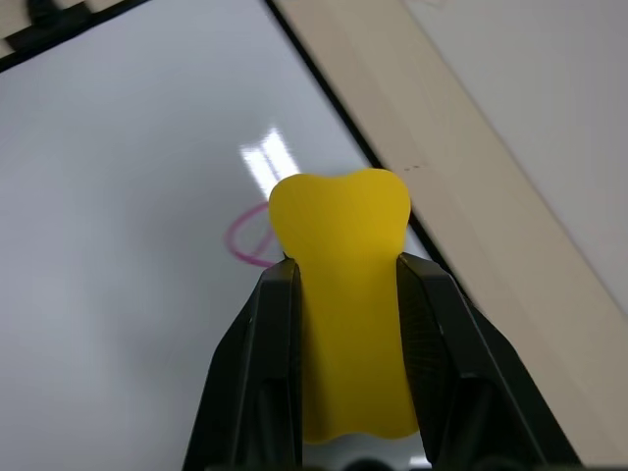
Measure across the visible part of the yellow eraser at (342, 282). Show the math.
Real size ~ 6.1 cm
Opposite edges: (337, 176), (351, 434)
Size in the image = sqrt((351 - 337)**2 + (434 - 176)**2) = 258 px
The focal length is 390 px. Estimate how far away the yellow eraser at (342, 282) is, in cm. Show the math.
Distance from the camera = focal length * real size / size in the image = 390 * 6.1 / 258 = 9.2 cm
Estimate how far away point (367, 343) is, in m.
0.089
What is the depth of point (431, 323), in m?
0.069
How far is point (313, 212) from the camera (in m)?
0.098
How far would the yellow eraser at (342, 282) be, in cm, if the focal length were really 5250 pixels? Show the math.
Distance from the camera = focal length * real size / size in the image = 5250 * 6.1 / 258 = 124.1 cm
